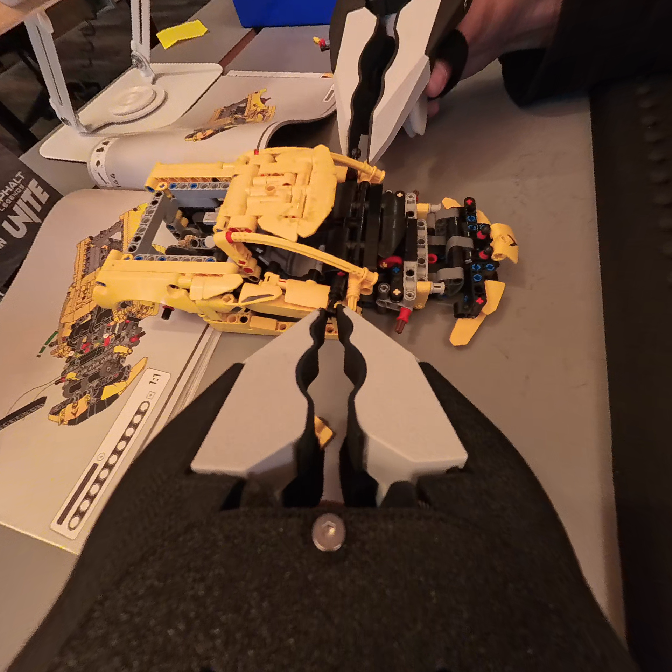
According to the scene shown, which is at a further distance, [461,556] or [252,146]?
[252,146]

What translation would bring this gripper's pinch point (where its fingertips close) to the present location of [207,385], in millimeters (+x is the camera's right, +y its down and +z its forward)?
(-84, 47, 33)

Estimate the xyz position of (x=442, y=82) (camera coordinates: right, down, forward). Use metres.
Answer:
(0.075, -0.179, 0.199)

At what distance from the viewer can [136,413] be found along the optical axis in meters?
0.181

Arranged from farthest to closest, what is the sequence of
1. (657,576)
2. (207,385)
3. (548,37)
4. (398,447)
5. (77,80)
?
(77,80), (548,37), (207,385), (657,576), (398,447)

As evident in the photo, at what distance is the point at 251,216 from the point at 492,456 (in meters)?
0.146

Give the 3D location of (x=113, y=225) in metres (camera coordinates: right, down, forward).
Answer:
(-0.192, -0.096, 0.243)

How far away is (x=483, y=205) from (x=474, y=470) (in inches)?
8.91

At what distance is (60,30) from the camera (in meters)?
2.428

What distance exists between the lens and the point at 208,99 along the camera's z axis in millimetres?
359

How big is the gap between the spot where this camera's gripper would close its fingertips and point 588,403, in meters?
0.146

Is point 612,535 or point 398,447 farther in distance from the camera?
point 612,535

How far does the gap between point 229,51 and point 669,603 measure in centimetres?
67.6

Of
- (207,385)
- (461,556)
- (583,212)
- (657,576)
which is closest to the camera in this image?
(461,556)

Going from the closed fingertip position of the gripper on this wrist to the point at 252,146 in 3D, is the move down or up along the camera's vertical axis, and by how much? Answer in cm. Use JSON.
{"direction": "up", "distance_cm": 13.6}

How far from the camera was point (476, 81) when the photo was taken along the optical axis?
0.998 ft

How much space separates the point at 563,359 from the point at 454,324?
6.3 cm

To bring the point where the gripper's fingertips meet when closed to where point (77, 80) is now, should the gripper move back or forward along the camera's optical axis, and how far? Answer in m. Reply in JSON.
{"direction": "forward", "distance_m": 1.831}

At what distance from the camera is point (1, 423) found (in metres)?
0.189

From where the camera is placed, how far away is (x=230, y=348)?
19.5 cm

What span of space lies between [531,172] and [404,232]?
15.2 centimetres

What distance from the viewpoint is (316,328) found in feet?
0.384

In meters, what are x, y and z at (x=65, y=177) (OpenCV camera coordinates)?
(-0.308, -0.180, 0.321)

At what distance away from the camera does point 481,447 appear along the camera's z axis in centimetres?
6.8

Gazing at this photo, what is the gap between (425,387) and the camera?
0.085 m

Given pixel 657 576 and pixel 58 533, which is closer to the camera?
pixel 657 576

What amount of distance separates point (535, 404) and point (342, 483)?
0.114 m
